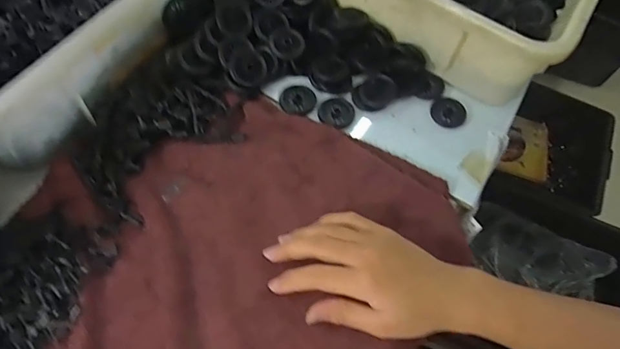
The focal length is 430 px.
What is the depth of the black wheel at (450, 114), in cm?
45.0
